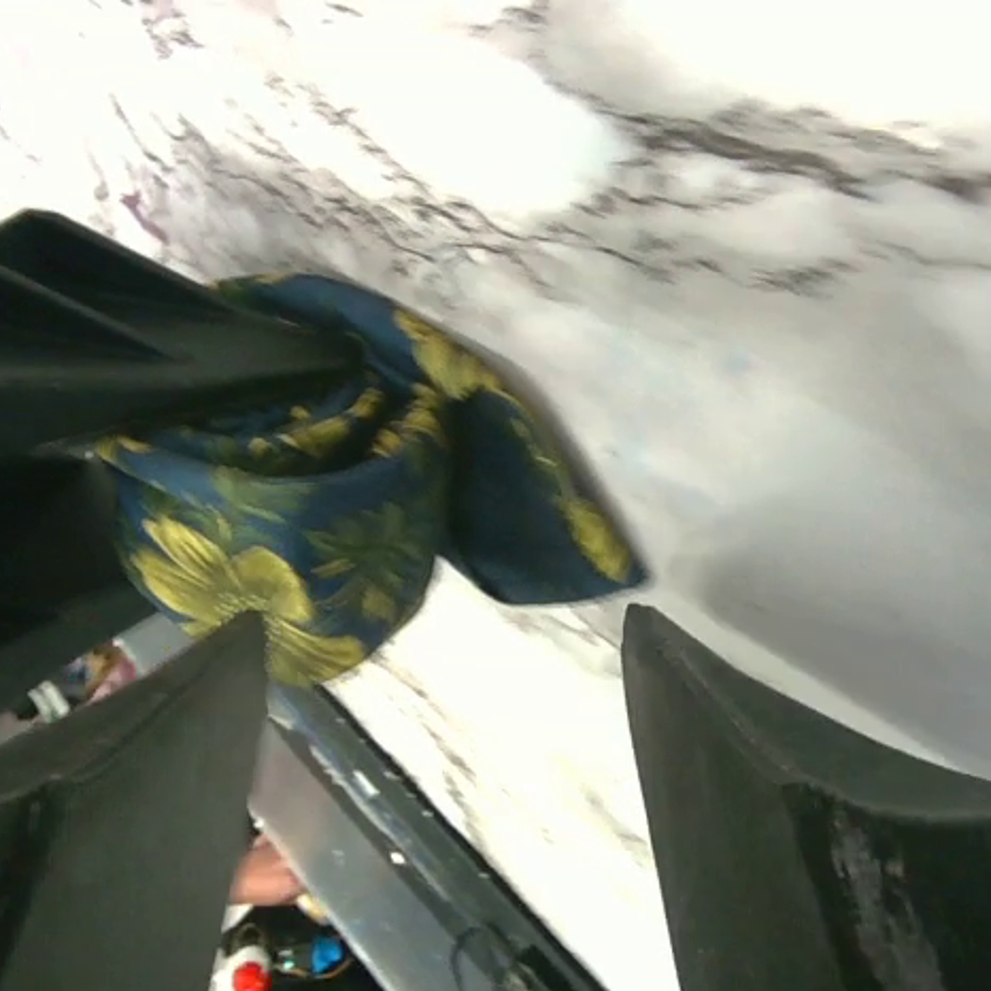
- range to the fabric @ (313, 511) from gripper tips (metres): 0.03
